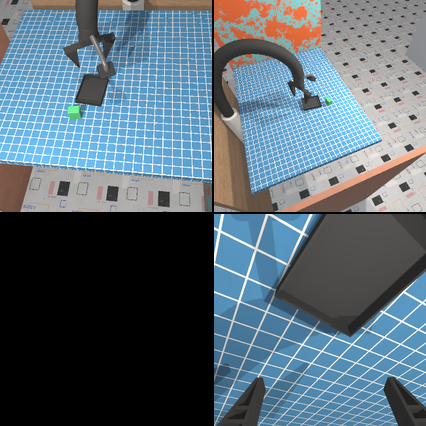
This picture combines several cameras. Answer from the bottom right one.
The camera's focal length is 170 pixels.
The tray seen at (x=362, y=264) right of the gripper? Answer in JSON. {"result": true}
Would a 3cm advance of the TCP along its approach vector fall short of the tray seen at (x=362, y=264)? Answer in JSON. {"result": true}
